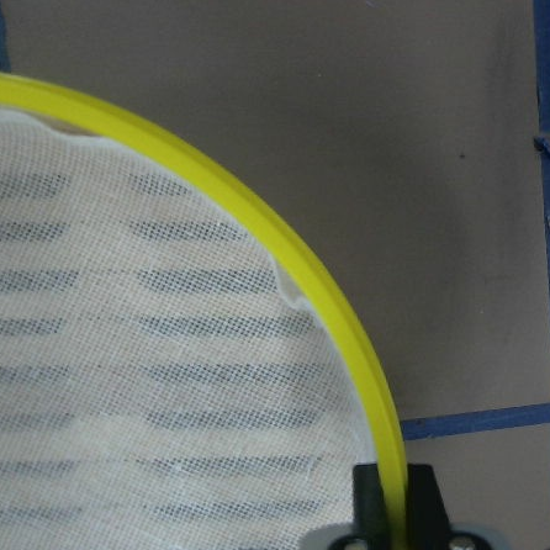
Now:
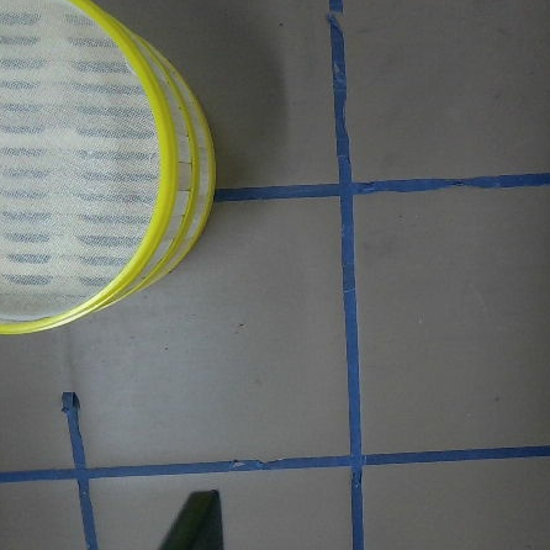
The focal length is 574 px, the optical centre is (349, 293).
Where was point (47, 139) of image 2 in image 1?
[91, 434]
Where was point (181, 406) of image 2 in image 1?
out of view
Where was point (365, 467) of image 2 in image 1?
out of view
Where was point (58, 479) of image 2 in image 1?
out of view
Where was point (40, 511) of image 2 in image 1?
out of view
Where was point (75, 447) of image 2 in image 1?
out of view
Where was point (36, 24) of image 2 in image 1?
[70, 200]
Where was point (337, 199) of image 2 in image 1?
out of view
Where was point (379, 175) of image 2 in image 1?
out of view
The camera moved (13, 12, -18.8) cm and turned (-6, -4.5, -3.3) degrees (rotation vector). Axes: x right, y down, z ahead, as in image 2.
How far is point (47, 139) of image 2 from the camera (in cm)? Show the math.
In image 1: (91, 434)
Lens distortion: small
Without the rotation = (91, 434) rotated by (6, 4.5, 3.3) degrees = (142, 355)
Parallax in y = 355 − 139 = 216 px
Pixels from centre = 355 − 293 = 62 px
Depth = (focal length × move down − pixels from centre × move ahead) ÷ parallax = (574 × 12 − 62 × (-18.8)) ÷ 216 = (6888 − (-1165.6)) ÷ 216 = 8053.6 ÷ 216 = 37.3 cm
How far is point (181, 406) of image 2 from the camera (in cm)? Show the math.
In image 1: out of view, so can't triangulate
Estimated depth ≈ 50.0 cm
